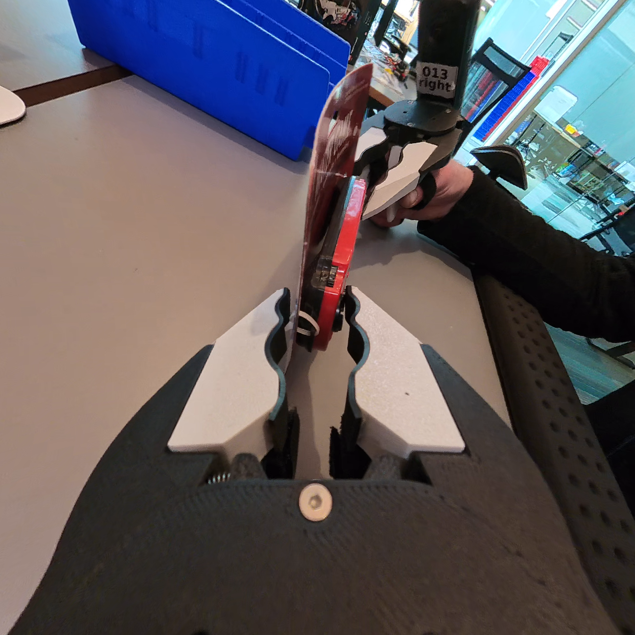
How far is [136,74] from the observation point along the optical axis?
31.5 cm

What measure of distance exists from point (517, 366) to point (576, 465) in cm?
9.3

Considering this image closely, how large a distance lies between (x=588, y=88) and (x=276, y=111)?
448.9 cm

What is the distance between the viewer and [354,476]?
171 mm

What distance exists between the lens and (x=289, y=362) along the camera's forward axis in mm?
197

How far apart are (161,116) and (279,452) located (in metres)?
0.360

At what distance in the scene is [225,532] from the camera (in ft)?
0.149

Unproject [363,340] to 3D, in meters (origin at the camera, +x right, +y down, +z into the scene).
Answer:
(0.017, 0.008, 0.096)

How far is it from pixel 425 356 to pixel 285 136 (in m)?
0.349

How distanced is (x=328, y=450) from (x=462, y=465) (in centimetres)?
12.9

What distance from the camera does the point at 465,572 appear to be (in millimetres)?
41

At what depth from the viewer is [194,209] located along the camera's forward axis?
9.40 inches

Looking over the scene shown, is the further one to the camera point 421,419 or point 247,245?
point 247,245

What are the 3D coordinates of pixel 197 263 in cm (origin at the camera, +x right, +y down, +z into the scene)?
(-9.4, -4.3, 20.9)

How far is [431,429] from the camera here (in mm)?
66

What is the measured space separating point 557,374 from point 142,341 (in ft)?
1.325

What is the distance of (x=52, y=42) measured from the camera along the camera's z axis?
284 mm

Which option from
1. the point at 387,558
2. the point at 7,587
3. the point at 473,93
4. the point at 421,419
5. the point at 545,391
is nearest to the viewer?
the point at 387,558

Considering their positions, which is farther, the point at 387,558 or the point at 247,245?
the point at 247,245

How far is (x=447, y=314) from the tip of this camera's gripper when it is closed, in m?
0.222

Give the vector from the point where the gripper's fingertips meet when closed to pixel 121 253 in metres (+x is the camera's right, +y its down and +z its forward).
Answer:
(-0.138, -0.029, 0.036)

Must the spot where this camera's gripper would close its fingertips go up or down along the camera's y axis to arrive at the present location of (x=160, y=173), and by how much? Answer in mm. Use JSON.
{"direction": "up", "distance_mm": 118}

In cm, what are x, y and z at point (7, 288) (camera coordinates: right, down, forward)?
(-17.3, -1.6, 14.9)

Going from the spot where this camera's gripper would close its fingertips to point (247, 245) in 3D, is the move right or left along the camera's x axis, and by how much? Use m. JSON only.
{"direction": "left", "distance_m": 0.064}

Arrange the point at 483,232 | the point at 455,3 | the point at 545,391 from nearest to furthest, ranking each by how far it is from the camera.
1. the point at 455,3
2. the point at 545,391
3. the point at 483,232

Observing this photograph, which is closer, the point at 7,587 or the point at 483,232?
the point at 7,587

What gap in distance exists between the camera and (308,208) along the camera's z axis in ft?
0.345
